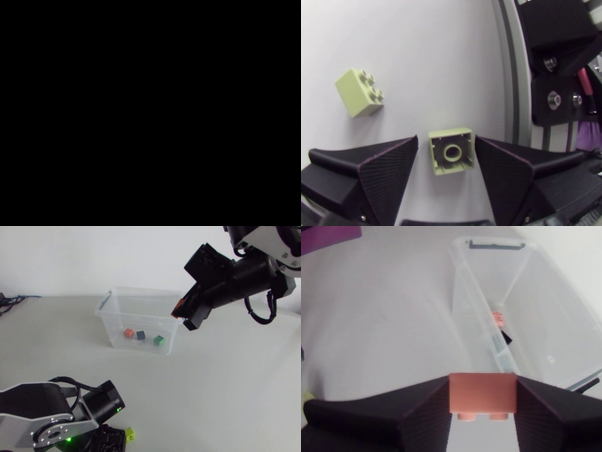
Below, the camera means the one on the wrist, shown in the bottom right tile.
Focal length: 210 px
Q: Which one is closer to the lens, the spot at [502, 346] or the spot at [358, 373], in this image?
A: The spot at [502, 346].
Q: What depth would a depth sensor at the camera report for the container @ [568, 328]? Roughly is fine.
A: ~0.32 meters.
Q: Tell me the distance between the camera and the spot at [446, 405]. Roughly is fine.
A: ~0.10 meters.
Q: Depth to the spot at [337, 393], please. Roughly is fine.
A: ~0.33 meters.
